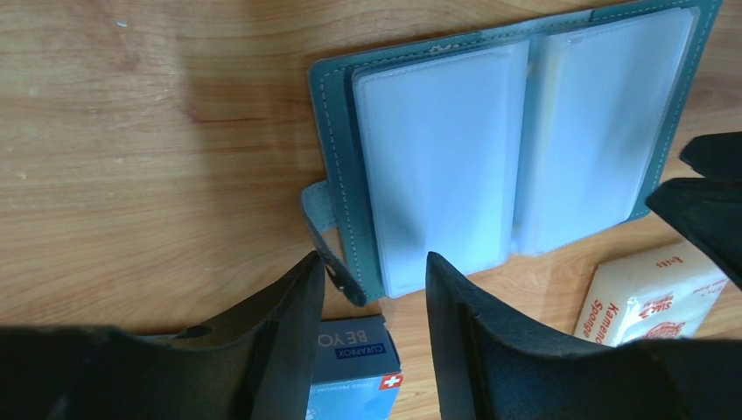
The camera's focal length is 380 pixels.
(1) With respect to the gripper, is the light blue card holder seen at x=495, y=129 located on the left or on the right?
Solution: Right, judging by the image.
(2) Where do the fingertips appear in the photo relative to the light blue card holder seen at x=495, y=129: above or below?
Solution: The fingertips appear below the light blue card holder seen at x=495, y=129 in the photo.
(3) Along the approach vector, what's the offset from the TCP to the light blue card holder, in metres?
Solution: The light blue card holder is 0.028 meters ahead.
